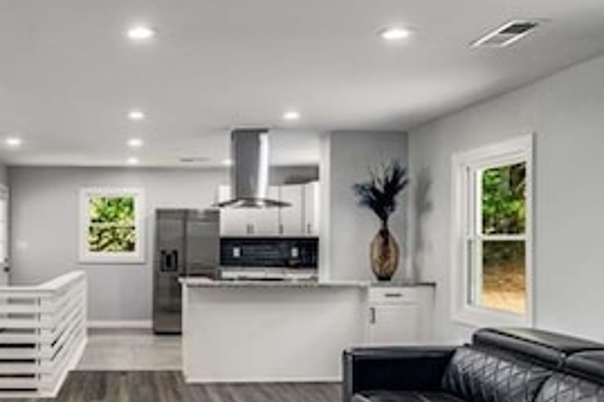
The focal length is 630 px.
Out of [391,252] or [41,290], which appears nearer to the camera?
[41,290]

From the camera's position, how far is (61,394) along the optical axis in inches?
199

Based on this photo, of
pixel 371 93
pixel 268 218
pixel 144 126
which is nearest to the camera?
pixel 371 93

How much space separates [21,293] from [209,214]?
13.8 feet

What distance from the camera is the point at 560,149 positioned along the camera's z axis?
468cm

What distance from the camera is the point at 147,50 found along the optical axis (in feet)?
11.6

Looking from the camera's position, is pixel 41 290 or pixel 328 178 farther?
pixel 328 178

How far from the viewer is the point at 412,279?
660 centimetres

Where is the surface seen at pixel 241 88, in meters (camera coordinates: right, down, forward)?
(-0.47, -0.81, 4.61)

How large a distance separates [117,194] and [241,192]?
368 cm

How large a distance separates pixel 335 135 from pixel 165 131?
5.60 feet

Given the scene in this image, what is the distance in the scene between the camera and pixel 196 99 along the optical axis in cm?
491

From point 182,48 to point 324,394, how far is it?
11.2 ft

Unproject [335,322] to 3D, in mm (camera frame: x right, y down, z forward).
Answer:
(267, 1165, 6229)

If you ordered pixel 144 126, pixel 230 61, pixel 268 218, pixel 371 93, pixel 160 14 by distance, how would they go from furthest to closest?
pixel 268 218 → pixel 144 126 → pixel 371 93 → pixel 230 61 → pixel 160 14

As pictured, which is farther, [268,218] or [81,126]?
[268,218]

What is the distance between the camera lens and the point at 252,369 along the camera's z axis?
19.5 ft

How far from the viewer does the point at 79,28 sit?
3067 millimetres

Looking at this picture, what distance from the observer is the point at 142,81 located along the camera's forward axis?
4216 mm

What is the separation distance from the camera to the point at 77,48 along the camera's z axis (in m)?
3.39

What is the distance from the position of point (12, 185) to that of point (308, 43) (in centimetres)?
687

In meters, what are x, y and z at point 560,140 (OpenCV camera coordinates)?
(1.59, -0.38, 4.68)

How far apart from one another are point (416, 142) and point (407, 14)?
11.3 feet
